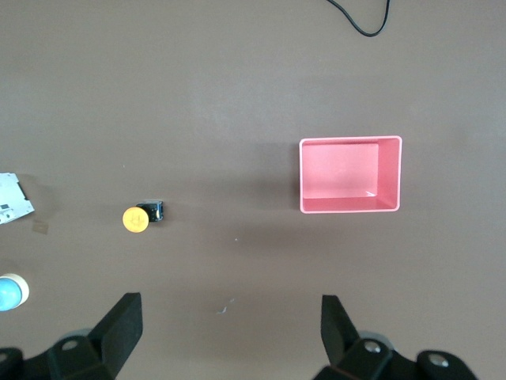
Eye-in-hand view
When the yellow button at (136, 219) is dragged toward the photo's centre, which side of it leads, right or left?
Right.
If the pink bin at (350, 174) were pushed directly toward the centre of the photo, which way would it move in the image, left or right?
Left.
